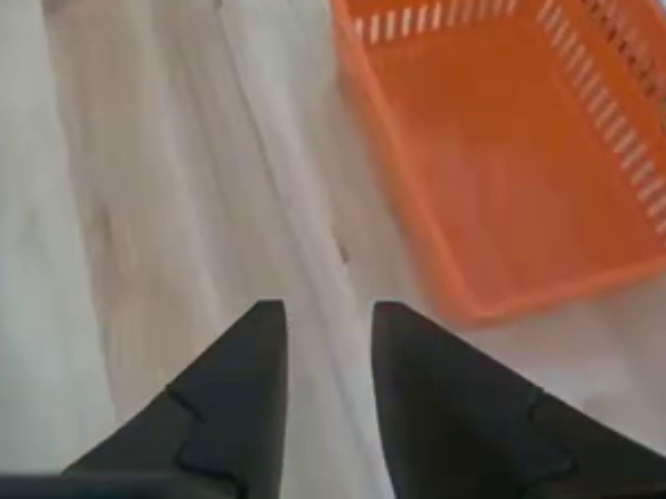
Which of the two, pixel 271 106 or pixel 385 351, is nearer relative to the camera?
pixel 385 351

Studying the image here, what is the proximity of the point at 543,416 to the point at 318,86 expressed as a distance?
251 mm

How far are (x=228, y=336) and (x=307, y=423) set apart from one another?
6.53 inches

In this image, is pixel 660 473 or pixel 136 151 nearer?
pixel 660 473

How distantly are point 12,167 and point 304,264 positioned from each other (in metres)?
0.123

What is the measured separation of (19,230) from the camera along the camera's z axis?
10.58 inches

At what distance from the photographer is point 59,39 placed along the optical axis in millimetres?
307

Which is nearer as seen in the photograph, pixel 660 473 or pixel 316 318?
pixel 660 473

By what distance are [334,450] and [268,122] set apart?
132 millimetres

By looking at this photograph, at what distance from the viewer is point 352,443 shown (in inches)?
9.82

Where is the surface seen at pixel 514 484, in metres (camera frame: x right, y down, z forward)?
(0.015, 0.019, 0.063)

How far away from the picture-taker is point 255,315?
10.0 cm

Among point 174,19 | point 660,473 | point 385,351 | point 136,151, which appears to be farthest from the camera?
point 174,19

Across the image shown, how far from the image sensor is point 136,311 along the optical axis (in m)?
0.260

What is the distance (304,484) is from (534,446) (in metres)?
0.187

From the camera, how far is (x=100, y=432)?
242 millimetres

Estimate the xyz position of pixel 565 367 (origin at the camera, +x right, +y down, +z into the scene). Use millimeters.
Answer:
(80, 41, 267)

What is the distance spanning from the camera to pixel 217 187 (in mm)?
284

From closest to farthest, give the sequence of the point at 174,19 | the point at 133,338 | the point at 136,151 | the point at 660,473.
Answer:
the point at 660,473 < the point at 133,338 < the point at 136,151 < the point at 174,19

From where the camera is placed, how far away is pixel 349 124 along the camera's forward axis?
302mm

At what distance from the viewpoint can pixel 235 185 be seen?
0.285 meters

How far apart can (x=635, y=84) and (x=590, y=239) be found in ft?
0.196

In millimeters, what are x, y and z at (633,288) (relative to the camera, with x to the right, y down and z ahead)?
(110, 14, 283)
